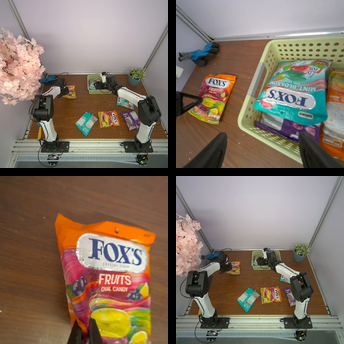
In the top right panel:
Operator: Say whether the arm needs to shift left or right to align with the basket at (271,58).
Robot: right
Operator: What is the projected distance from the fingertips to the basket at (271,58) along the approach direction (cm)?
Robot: 20.1 centimeters
